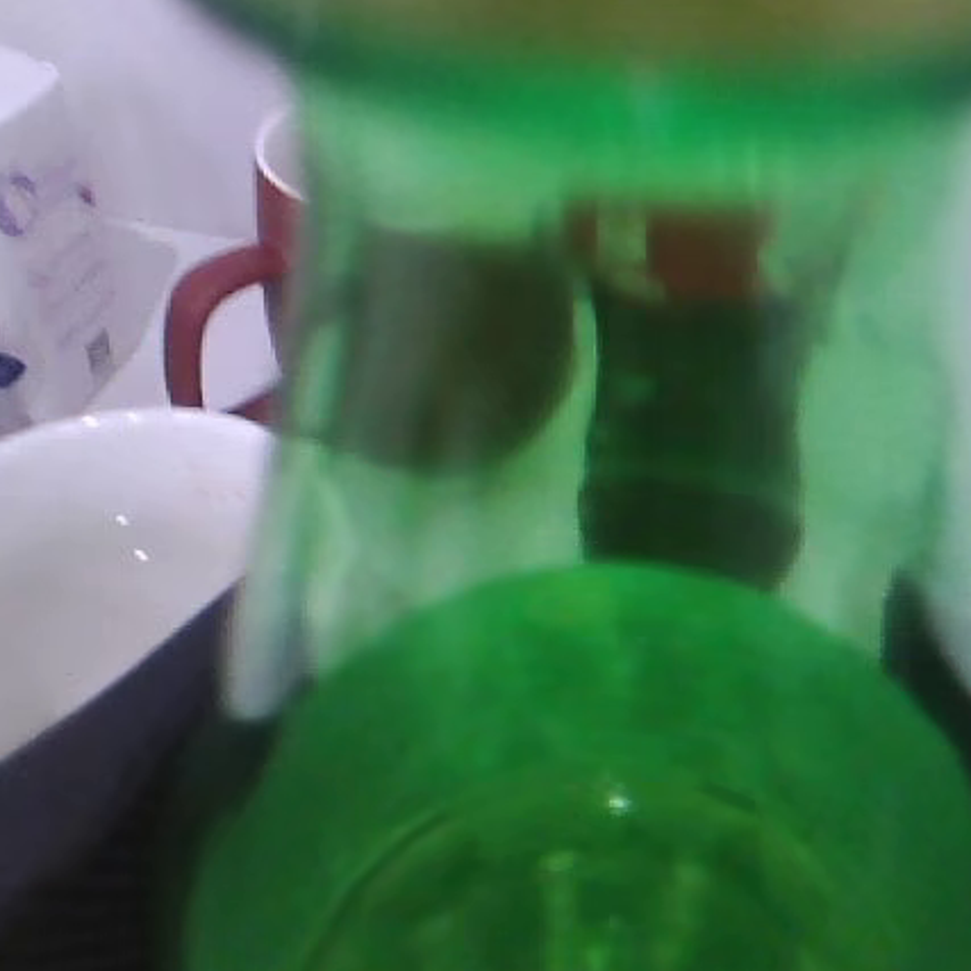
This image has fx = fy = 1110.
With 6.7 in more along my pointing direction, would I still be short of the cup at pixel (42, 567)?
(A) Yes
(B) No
B
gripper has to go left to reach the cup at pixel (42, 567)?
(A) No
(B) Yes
B
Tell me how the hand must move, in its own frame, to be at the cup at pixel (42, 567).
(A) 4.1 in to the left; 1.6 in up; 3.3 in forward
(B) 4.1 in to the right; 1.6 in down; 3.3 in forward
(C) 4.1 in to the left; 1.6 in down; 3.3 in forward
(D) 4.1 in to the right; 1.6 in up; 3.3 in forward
C
